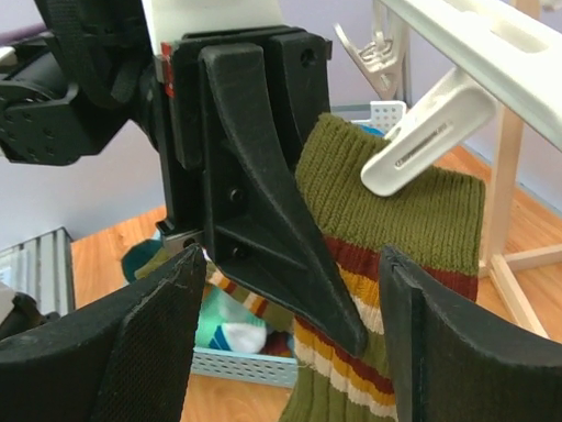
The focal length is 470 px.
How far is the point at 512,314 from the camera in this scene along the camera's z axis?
57.3 cm

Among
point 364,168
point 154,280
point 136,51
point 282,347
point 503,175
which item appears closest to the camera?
point 154,280

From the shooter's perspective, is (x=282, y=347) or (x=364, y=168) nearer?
(x=364, y=168)

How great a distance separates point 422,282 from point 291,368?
1.478ft

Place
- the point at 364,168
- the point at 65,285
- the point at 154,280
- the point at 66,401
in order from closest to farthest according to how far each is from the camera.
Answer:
the point at 66,401 → the point at 154,280 → the point at 364,168 → the point at 65,285

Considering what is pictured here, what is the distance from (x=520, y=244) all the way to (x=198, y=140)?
606 mm

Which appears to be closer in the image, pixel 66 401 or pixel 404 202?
pixel 66 401

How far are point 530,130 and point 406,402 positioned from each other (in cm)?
70.2

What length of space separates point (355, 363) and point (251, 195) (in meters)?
0.079

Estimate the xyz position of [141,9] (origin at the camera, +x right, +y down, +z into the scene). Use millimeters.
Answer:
(-65, -94, 221)

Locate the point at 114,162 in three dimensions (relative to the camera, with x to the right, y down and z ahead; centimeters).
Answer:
(-29.5, -8.8, 86.1)

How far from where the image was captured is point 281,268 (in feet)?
0.642

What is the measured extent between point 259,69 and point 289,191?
0.153ft

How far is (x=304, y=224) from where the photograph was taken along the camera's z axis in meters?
0.177

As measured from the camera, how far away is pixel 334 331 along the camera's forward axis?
180 mm

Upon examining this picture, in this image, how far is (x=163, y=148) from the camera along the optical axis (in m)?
0.205

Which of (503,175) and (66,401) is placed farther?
(503,175)

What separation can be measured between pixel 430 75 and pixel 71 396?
92.2 cm

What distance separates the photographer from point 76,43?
0.224 m

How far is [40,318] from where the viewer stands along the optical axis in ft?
2.030

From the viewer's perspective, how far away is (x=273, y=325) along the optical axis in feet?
1.830

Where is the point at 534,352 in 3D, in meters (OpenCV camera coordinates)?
(0.037, 0.020, 0.066)

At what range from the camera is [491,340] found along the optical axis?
74 mm
